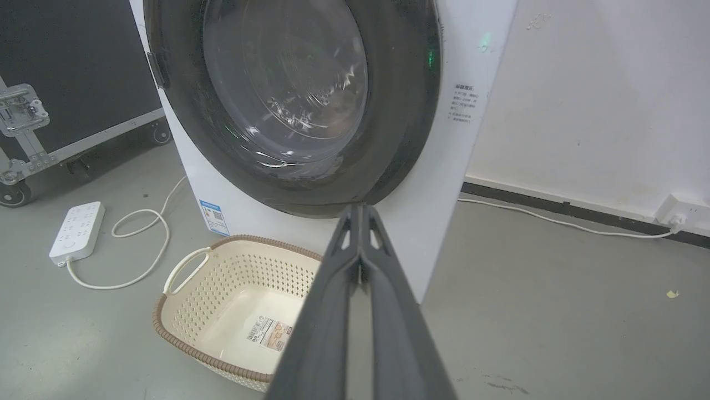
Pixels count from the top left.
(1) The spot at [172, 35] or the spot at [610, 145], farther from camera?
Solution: the spot at [610, 145]
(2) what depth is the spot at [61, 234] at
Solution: roughly 75.4 centimeters
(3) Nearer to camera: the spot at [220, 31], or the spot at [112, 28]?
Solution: the spot at [220, 31]
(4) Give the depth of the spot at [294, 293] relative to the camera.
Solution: roughly 62.6 centimeters
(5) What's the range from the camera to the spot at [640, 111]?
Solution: roughly 69.1 centimeters
